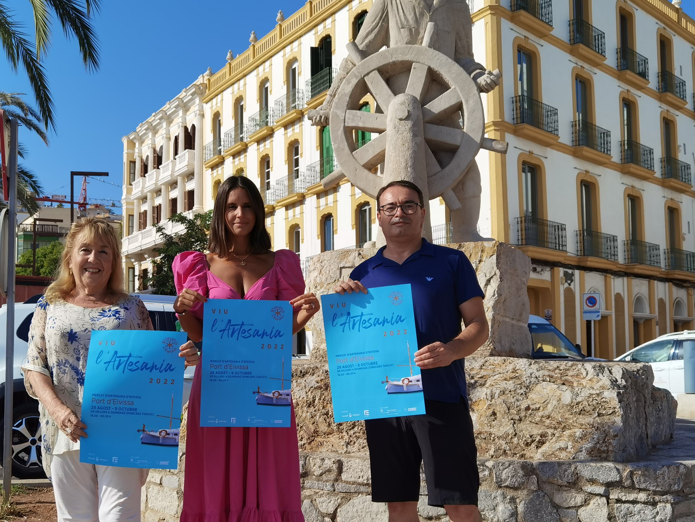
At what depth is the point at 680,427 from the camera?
730 centimetres

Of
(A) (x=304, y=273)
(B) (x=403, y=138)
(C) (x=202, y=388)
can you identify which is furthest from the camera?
(A) (x=304, y=273)

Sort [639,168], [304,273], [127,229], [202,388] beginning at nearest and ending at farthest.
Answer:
1. [202,388]
2. [304,273]
3. [639,168]
4. [127,229]

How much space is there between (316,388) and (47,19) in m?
9.50

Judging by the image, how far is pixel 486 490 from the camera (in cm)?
457

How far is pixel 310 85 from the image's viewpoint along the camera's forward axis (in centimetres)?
3203

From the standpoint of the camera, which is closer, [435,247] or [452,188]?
[435,247]

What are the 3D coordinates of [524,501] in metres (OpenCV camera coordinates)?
(0.97, 1.32, 4.53)

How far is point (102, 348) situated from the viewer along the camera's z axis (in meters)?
3.23

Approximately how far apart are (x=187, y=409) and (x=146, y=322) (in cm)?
46

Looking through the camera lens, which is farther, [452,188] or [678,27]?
[678,27]

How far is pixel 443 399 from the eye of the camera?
3351 millimetres

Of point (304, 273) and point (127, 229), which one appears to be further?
point (127, 229)

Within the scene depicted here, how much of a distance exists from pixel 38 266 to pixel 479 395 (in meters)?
74.1

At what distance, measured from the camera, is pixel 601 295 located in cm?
2881

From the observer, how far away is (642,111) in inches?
1274

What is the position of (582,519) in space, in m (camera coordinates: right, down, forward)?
(1.27, 1.41, 4.49)

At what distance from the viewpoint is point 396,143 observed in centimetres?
693

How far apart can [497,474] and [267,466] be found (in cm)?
164

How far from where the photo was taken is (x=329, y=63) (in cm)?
3158

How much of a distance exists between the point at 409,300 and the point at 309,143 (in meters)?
29.2

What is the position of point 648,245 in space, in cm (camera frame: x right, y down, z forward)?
(1122, -53, 3152)

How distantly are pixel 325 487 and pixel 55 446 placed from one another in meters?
2.06
